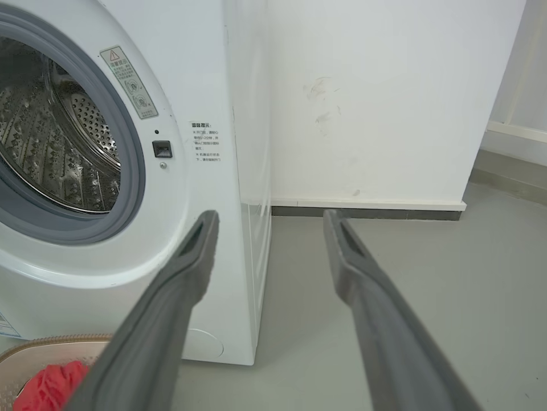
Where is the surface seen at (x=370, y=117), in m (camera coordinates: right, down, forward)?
(0.304, -0.275, 0.886)

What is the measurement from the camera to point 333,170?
98.7 centimetres

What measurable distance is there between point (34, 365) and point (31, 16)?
0.57m

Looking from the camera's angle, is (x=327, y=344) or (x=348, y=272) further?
(x=327, y=344)

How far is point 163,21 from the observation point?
0.27m

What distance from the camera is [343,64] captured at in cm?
81.8

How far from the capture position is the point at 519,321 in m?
0.68

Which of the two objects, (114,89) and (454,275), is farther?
(454,275)

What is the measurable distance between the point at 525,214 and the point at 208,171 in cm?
126.7

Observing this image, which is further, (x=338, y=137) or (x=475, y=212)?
(x=475, y=212)

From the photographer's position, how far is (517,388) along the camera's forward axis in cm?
54.6

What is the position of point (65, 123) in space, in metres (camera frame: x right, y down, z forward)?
(-0.574, -0.228, 0.751)

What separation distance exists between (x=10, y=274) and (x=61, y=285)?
0.10m

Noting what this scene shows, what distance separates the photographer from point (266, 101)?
65.2 centimetres

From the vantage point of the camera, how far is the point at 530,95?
3.931 feet

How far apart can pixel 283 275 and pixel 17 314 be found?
627mm

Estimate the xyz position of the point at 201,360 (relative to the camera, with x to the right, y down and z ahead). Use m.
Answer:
(-0.152, 0.329, 0.596)

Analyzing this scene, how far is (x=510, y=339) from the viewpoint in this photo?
0.64 metres

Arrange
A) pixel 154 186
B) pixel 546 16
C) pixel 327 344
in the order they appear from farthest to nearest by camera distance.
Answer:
pixel 546 16
pixel 327 344
pixel 154 186

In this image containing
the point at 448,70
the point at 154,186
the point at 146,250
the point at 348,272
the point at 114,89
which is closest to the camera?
the point at 348,272

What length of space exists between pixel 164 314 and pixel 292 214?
3.395 ft

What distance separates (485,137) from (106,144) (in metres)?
1.63

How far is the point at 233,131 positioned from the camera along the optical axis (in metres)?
0.32
